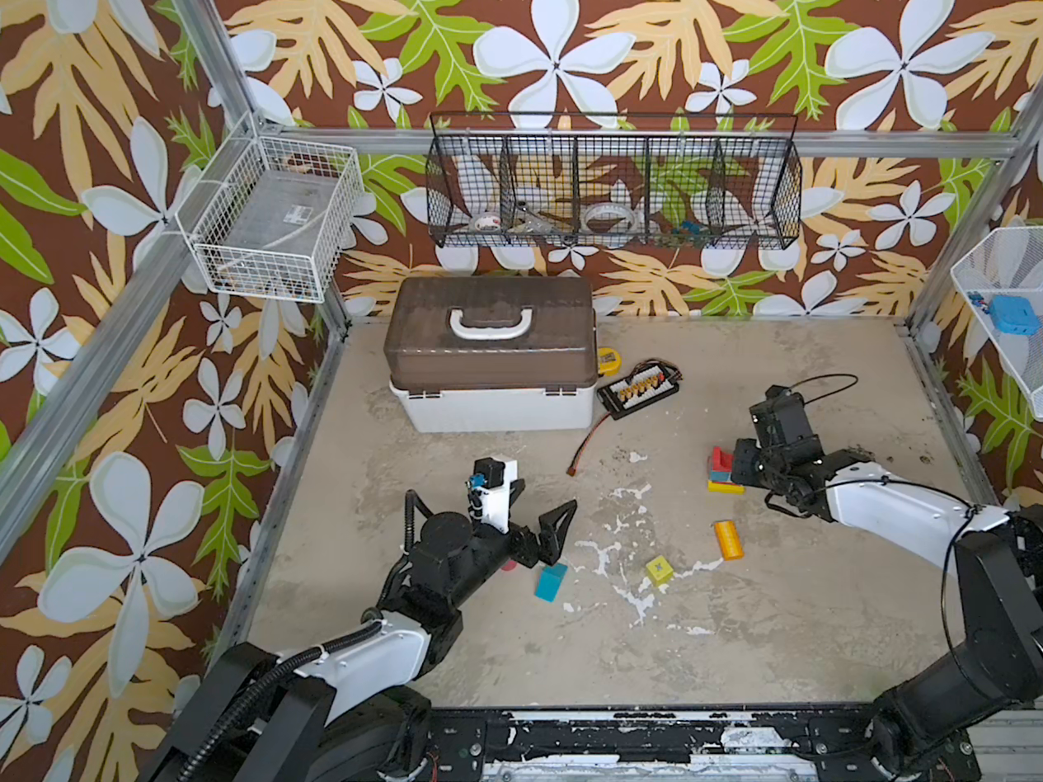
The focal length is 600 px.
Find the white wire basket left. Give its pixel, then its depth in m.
(272, 216), 0.873 m
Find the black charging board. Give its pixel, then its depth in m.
(651, 380), 1.110 m
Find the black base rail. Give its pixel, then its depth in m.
(756, 742), 0.764 m
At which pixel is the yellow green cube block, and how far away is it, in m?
(659, 569), 0.876 m
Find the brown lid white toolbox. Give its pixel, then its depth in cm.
(497, 355), 89.1 cm
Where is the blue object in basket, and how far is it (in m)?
(1014, 314), 0.876 m
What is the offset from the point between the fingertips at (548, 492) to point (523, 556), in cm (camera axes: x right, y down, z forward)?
-2.5, 6.6, -8.0
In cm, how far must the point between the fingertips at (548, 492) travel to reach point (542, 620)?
19.0
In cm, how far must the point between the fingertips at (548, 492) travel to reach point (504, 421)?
22.5
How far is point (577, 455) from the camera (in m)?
1.026
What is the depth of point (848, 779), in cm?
73.4
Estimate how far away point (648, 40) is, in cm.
84.4
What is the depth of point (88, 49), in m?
0.646
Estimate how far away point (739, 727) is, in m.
0.784
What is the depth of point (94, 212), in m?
0.653
